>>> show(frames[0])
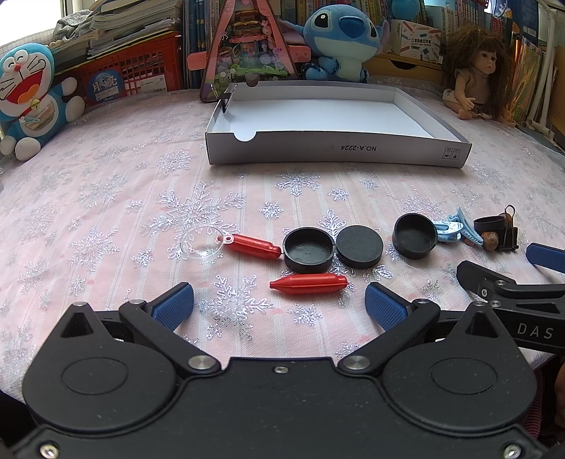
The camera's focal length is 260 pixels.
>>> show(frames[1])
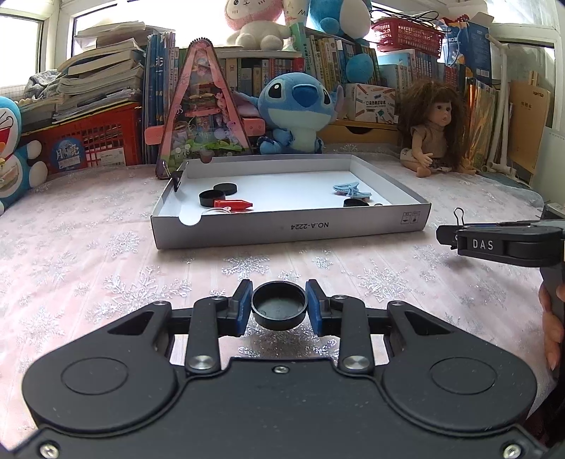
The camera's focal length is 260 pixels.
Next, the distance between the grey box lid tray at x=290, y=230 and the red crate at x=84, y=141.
0.510 m
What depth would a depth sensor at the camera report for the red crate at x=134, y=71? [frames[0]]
0.430 m
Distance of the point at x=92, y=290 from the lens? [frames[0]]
0.144 m
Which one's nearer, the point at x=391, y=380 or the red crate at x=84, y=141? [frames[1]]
The point at x=391, y=380
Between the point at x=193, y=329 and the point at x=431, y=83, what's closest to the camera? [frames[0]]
The point at x=193, y=329
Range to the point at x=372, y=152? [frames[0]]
0.248 m
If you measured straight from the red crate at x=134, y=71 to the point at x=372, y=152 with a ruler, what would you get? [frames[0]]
0.510 m
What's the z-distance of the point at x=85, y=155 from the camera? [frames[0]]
0.294 m
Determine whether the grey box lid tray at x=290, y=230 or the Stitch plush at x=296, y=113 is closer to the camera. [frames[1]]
The grey box lid tray
